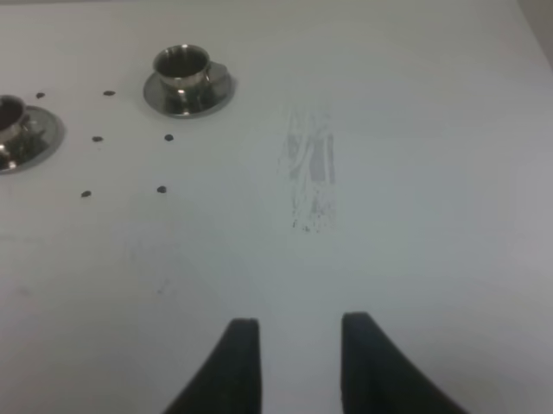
**Question:** Please compute the straight-line distance between the spot at 226,272 and the spot at 289,234. In cm, please. Digits only.
**Answer:** 6.2

**Question:** What is the depth value of the cup @ 182,67 (cm)? Digits only. (Use 'not visible' if it's out of view.)
**Answer:** 55.4

**Question:** what depth is the spot at 538,386 at
In cm, please. Digits only.
**Answer:** 9.7

